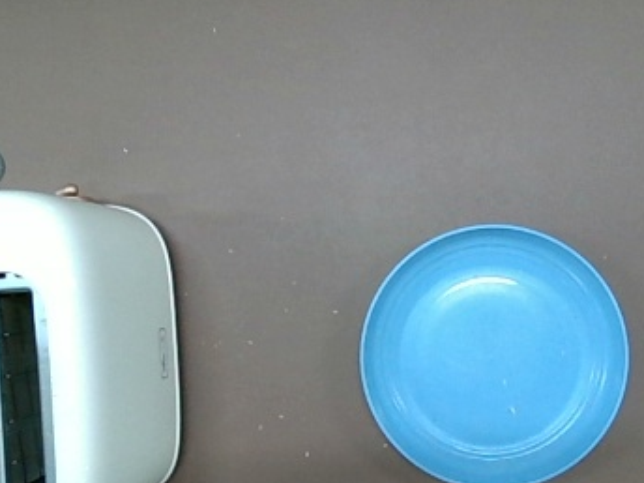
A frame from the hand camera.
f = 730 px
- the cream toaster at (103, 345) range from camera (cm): 45
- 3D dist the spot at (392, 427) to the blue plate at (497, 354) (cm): 10
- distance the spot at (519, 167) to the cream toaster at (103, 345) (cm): 33
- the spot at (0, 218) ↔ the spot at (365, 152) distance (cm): 27
